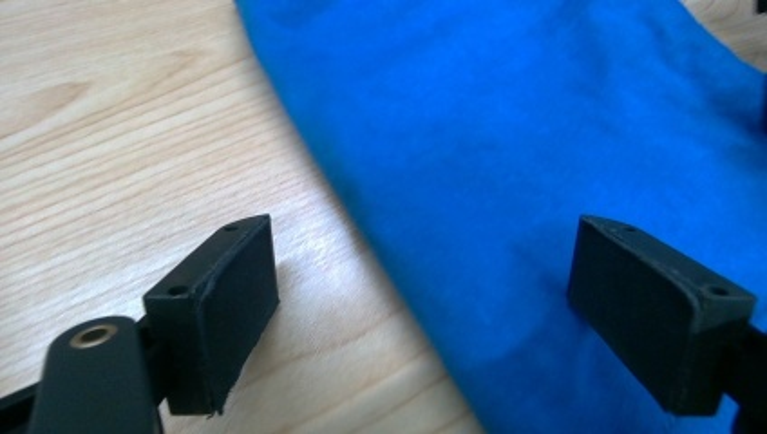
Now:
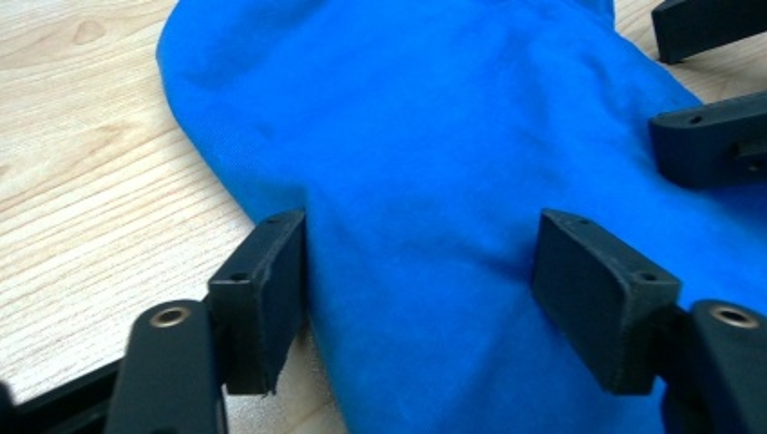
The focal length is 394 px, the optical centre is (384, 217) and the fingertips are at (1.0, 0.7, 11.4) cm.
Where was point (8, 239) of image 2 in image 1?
[100, 149]
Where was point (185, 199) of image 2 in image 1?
[262, 124]
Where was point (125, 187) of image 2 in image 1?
[206, 109]
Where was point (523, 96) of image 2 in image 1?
[578, 51]
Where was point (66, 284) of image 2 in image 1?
[152, 196]
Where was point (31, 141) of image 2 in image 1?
[109, 61]
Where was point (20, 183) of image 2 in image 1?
[105, 99]
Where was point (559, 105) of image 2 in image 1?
[619, 59]
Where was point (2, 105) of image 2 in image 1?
[76, 25]
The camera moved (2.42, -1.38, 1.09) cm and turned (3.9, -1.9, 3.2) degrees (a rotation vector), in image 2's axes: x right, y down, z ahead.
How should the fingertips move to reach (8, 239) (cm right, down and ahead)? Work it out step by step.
Match in image 1: (100, 149)
Lens distortion: small
With the camera's turn undone = (100, 149) rotated by (-3.9, 1.9, -3.2) degrees = (119, 193)
Disparity in x = 119 - 8 = 111 px
Pixels from centre = 119 - 384 = -265 px
Depth = (focal length × move right - pixels from centre × move ahead) / disparity = (394 × 2.42 - (-265) × 1.09) / 111 = (953.48 - (-288.85)) / 111 = 1242.33 / 111 = 11.2 cm
Right of the camera = (x - centre x) × depth / focal length = (8 - 384) × 11.2 / 394 = -10.7 cm
Down from the camera = (y - centre y) × depth / focal length = (239 - 217) × 11.2 / 394 = 0.6 cm
Offset = (right, down, depth) - fingertips = (-10.7, 0.6, 11.2) - (1.0, 0.7, 11.4) = (-11.7, -0.1, -0.2) cm
Between the fingers? no
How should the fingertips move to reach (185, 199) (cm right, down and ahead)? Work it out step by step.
Match in image 1: (262, 124)
Lens distortion: small
With the camera's turn undone = (262, 124) rotated by (-3.9, 1.9, -3.2) degrees = (274, 159)
Disparity in x = 274 - 185 = 89 px
Pixels from centre = 274 - 384 = -110 px
Depth = (focal length × move right - pixels from centre × move ahead) / disparity = (394 × 2.42 - (-110) × 1.09) / 89 = (953.48 - (-119.9)) / 89 = 1073.38 / 89 = 12.1 cm
Right of the camera = (x - centre x) × depth / focal length = (185 - 384) × 12.1 / 394 = -6.1 cm
Down from the camera = (y - centre y) × depth / focal length = (199 - 217) × 12.1 / 394 = -0.6 cm
Offset = (right, down, depth) - fingertips = (-6.1, -0.6, 12.1) - (1.0, 0.7, 11.4) = (-7.1, -1.3, 0.7) cm
Between the fingers? no
